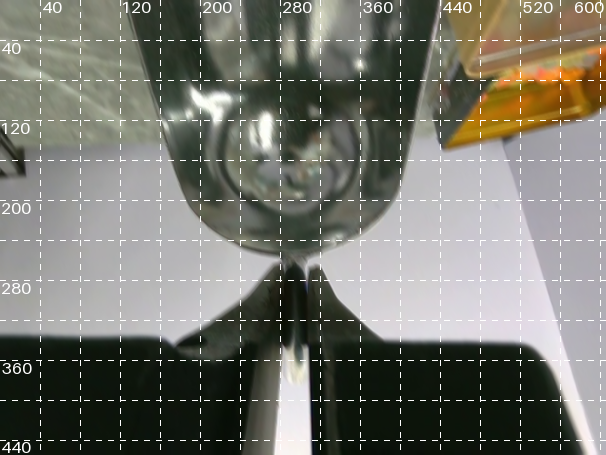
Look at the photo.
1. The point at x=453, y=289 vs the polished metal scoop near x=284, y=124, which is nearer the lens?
polished metal scoop near x=284, y=124
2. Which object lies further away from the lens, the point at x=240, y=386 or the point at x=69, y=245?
point at x=69, y=245
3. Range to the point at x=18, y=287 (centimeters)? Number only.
34.8
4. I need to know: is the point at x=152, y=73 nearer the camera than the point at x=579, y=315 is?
yes
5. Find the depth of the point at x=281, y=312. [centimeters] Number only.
9.5
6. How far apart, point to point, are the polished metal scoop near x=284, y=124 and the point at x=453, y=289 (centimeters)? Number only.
51.9
